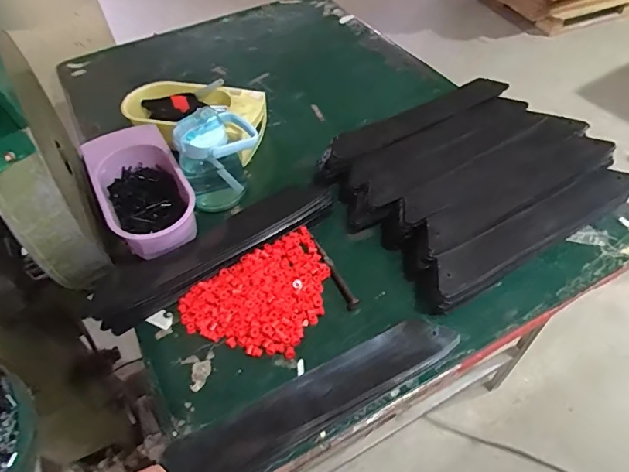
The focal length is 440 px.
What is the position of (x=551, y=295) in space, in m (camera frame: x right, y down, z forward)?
(0.358, 0.090, 0.680)

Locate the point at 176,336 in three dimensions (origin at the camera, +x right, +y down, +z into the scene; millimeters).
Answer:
(-206, 151, 659)

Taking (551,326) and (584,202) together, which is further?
(551,326)

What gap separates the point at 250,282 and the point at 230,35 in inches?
32.42

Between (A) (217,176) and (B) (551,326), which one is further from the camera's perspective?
(B) (551,326)

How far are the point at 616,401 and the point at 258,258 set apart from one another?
4.048ft

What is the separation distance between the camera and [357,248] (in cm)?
77.3

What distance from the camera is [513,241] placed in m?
0.676

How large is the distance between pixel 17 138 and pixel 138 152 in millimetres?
273

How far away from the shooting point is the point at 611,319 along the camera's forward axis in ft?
4.960

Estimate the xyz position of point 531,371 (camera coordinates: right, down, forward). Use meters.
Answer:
(0.673, 0.420, 1.396)

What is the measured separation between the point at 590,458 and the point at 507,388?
261mm

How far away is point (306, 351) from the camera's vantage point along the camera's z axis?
2.110 ft

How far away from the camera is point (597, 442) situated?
49.99 inches

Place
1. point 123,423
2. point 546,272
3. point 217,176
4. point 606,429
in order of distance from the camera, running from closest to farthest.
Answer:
point 546,272
point 217,176
point 123,423
point 606,429

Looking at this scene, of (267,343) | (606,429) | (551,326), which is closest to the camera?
(267,343)

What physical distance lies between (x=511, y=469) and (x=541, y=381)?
0.941 feet

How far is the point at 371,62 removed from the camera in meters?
1.181

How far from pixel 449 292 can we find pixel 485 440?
882mm

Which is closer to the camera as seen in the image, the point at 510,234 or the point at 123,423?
the point at 510,234

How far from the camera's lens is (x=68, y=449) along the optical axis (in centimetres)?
94.6

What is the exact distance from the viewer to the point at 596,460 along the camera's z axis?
1251mm

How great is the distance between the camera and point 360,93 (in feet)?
3.575
